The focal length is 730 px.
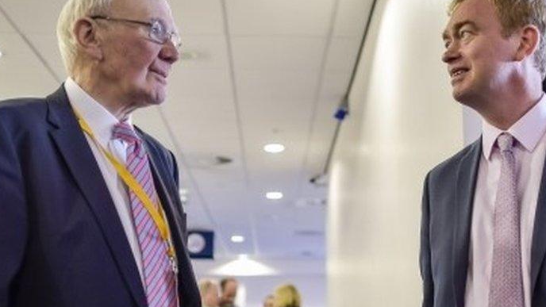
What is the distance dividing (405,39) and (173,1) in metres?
1.59

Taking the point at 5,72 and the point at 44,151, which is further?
the point at 5,72

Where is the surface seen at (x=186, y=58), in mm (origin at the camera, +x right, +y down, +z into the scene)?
(-613, -674, 5190)

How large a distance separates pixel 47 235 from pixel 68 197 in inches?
3.5

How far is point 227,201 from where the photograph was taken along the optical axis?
10324mm

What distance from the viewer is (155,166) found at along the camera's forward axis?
5.67ft

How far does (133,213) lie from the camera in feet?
4.98

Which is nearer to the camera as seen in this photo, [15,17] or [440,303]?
[440,303]

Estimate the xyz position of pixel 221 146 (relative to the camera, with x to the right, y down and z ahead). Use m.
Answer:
(-0.53, -0.07, 7.59)

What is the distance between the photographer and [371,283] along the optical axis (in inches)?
171

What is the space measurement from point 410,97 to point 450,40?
1.33 m

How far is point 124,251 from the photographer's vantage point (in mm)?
1408

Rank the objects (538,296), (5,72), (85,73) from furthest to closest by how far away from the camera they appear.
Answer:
(5,72), (85,73), (538,296)

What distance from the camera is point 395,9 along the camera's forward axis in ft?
11.8

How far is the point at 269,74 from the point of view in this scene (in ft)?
18.0

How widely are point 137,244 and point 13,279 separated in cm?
25

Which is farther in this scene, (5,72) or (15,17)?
(5,72)

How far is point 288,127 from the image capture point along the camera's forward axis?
6.88 m

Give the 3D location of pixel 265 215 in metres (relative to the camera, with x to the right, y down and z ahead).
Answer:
(-0.12, 0.97, 11.36)

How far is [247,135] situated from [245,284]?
401 inches

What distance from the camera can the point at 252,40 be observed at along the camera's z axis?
4841 mm

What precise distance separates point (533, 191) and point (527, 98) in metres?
0.26

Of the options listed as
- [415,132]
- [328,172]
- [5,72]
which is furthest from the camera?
[328,172]
